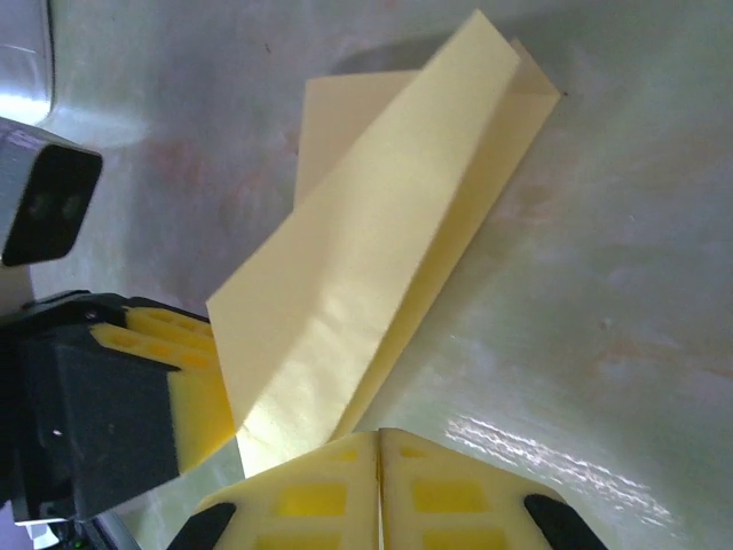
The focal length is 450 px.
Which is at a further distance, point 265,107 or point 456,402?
point 265,107

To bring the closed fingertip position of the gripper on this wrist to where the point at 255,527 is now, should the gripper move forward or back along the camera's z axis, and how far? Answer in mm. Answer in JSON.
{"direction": "back", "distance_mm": 34}

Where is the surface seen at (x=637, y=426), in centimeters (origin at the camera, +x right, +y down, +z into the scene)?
(5.7, 3.2, 9.4)

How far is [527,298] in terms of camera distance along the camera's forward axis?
0.356 feet

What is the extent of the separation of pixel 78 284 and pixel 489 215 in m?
0.389

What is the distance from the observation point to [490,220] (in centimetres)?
11.4

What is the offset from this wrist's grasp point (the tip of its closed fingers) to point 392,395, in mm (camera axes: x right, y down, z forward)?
(5, 1, 48)

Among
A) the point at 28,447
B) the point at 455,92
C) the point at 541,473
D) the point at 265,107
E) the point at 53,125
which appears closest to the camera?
the point at 455,92

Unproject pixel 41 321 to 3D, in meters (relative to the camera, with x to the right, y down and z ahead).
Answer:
(-0.113, 0.016, 0.152)

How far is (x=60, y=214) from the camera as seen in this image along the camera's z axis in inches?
6.31

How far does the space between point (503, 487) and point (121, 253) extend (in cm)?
30.4

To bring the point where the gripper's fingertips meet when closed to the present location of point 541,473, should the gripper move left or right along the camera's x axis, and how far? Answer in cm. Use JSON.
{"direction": "right", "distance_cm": 4.0}

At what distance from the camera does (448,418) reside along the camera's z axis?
0.127 m

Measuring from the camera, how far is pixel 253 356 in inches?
5.30

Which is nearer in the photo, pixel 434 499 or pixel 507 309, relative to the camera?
pixel 434 499

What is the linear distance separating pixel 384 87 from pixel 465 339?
7.4 cm

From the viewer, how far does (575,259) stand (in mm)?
100

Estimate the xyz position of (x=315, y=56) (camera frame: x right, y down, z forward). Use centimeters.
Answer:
(-1.9, -7.6, 15.5)

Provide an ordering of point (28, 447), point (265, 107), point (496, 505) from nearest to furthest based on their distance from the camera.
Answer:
1. point (496, 505)
2. point (28, 447)
3. point (265, 107)

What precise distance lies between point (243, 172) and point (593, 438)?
160 millimetres

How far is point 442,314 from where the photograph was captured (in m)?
0.126

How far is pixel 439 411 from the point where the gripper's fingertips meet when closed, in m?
0.040

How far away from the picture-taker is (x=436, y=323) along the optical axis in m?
0.127

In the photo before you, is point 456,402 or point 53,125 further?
point 53,125

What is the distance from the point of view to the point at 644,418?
9.3cm

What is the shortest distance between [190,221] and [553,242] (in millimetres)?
184

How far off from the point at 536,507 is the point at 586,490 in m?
0.052
